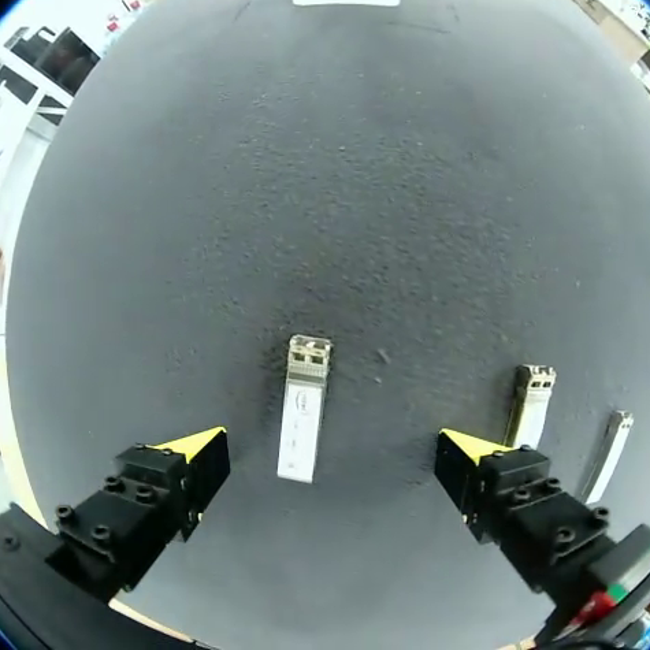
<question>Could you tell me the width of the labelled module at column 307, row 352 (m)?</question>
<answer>0.014 meters</answer>
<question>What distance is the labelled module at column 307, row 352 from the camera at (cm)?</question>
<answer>9.6 centimeters</answer>
